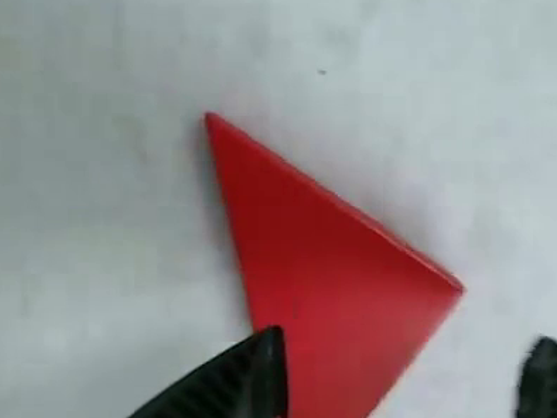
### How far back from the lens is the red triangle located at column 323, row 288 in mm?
141 mm

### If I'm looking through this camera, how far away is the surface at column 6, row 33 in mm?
143 mm

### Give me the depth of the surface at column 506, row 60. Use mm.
137 mm

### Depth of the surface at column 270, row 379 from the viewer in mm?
116 mm

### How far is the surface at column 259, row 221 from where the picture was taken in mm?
144 mm

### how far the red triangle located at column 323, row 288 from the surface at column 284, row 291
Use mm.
9 mm

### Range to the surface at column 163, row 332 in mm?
156 mm

